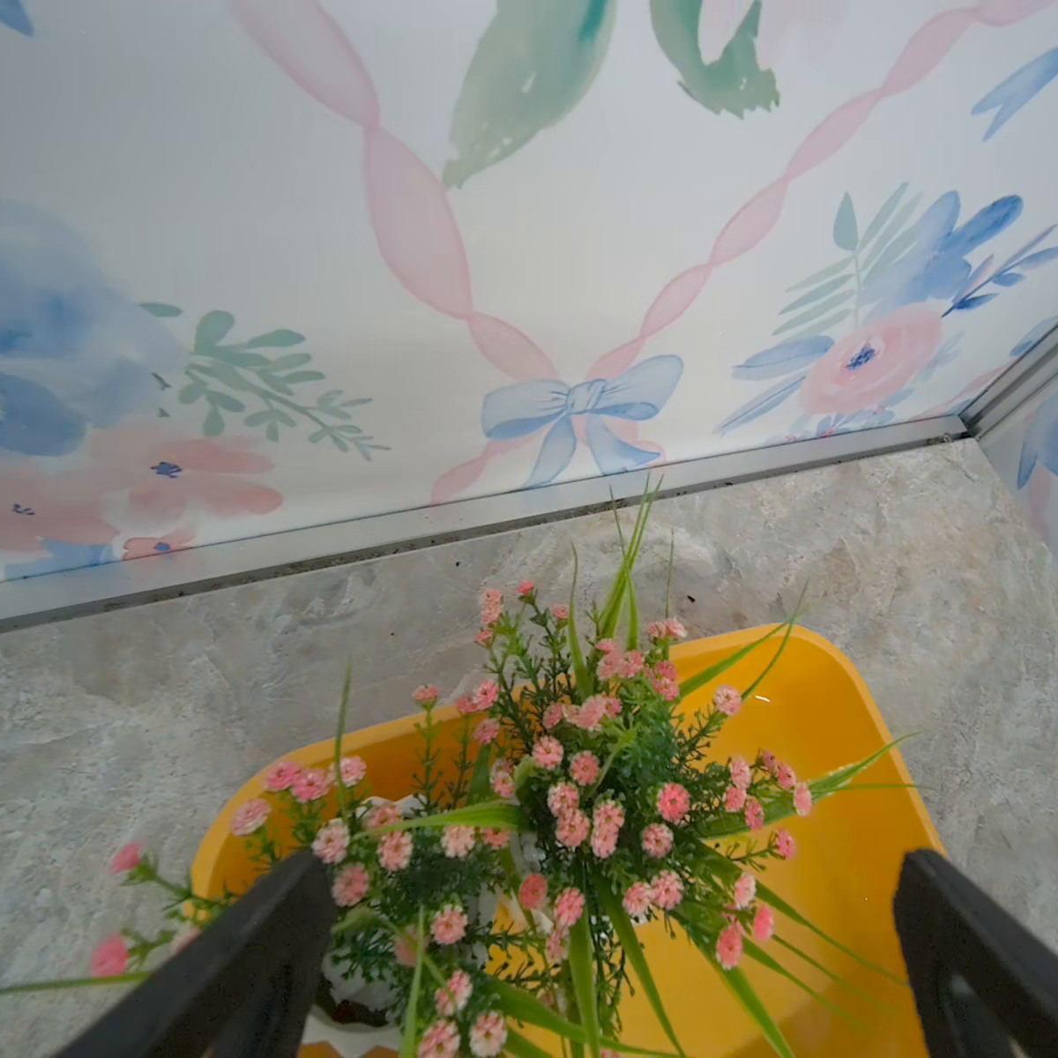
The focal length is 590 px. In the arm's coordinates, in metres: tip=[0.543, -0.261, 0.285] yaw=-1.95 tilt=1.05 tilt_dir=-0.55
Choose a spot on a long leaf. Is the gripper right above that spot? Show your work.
Long leaf: pixel (613, 905)
Where the gripper would land: (507, 904)
Error right in the picture ≈ 0.033 m
Error up in the picture ≈ -0.001 m
Picture right, in the arm's axes = (cos(yaw), sin(yaw)) = (cos(-1.95), sin(-1.95)) = (-0.370, -0.929)
Picture up, in the arm's axes = (-sin(yaw), cos(yaw)) = (0.929, -0.370)
Move = error right · picture right + error up · picture up = 0.033 · (-0.370, -0.929) + (-0.001) · (0.929, -0.370) = (-0.013, -0.030) m
New position = tip + move = (0.543, -0.261) + (-0.013, -0.030) = (0.530, -0.291) m
Distance to move = √((-0.013)² + (-0.030)²) = 0.033 m
Lined up (within 0.02 m)? 0.033 ≥ 0.02, so no
